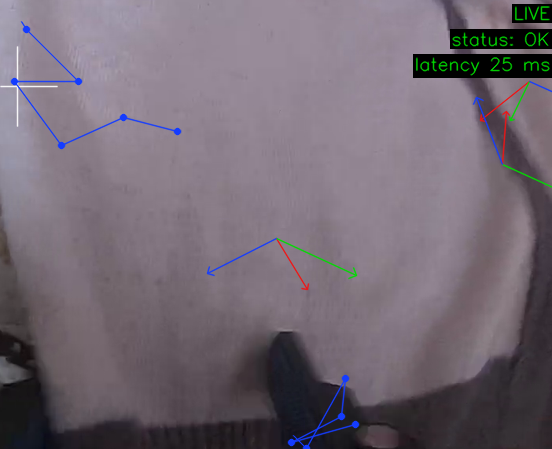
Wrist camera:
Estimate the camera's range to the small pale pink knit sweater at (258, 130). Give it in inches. 5.6
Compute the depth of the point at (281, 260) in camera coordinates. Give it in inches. 5.2
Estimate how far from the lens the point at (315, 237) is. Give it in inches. 5.5
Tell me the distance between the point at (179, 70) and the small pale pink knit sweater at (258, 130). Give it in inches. 1.2
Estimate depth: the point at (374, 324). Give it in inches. 5.4
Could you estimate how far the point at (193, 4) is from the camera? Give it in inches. 6.1
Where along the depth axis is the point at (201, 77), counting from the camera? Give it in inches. 5.6
